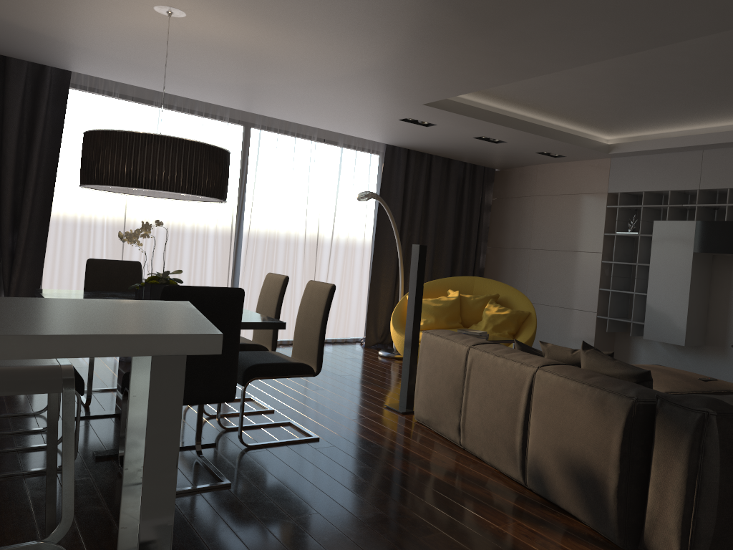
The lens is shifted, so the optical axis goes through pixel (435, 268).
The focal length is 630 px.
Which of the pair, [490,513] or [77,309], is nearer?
[77,309]

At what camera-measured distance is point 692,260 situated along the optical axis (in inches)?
252

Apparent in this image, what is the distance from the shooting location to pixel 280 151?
7224mm

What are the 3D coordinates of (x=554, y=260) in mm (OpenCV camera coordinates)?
(1485, -105, 7884)

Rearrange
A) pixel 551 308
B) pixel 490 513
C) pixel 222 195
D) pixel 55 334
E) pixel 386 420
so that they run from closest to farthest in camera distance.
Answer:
pixel 55 334 → pixel 490 513 → pixel 222 195 → pixel 386 420 → pixel 551 308

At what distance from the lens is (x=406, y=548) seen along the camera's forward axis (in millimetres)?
2548

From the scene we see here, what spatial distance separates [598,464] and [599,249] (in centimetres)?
482

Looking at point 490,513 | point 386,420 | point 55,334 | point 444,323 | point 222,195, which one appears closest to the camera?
point 55,334

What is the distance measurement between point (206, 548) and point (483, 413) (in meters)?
1.70

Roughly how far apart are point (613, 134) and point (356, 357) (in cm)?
375

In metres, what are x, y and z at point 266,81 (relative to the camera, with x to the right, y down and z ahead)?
(-1.38, -1.53, 5.15)

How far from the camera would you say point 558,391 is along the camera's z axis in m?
3.09

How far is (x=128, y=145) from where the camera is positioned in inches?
132

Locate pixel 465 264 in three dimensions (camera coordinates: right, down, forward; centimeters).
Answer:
(43, -6, 896)

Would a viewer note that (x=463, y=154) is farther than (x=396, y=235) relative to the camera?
Yes

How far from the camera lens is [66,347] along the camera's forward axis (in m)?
1.08

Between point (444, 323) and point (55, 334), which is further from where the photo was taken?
point (444, 323)

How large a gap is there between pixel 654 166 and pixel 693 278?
4.25ft

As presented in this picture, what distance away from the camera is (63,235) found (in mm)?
5838

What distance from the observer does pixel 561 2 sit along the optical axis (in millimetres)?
3132

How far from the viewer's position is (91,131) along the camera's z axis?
342 centimetres

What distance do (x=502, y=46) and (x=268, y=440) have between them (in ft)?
9.12

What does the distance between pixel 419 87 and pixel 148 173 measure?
2.30 metres
